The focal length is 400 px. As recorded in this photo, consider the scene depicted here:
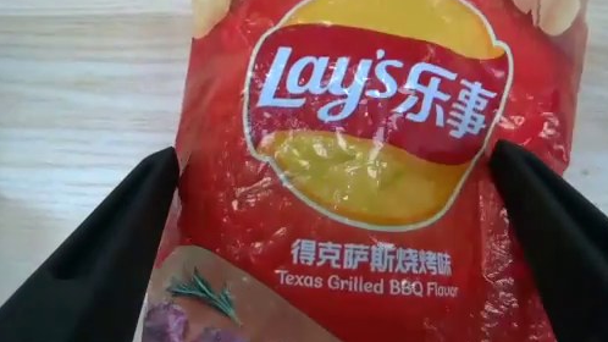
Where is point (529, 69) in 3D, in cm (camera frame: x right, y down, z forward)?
(7.0, -3.2, 12.3)

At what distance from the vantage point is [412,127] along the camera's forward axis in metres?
0.109

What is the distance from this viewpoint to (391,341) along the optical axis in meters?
0.098

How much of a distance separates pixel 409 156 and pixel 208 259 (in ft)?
0.202

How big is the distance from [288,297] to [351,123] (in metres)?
0.048

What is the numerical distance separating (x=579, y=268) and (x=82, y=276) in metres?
0.101

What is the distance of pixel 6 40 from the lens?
0.207 meters

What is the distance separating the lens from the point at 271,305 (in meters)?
0.102

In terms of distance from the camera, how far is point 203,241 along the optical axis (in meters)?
0.110

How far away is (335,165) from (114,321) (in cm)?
6.2

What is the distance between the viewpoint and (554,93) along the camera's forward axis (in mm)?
124

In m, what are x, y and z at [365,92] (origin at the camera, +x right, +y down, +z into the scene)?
(0.017, -0.022, 0.110)

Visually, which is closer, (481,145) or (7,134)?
(481,145)

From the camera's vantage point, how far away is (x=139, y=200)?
0.314ft

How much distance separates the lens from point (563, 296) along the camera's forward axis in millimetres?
86

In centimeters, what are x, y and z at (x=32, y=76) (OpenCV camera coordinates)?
(-13.6, -4.7, 20.0)

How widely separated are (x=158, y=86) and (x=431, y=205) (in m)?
0.148

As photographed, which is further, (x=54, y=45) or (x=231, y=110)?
(x=54, y=45)

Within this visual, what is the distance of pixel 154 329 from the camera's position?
112 mm
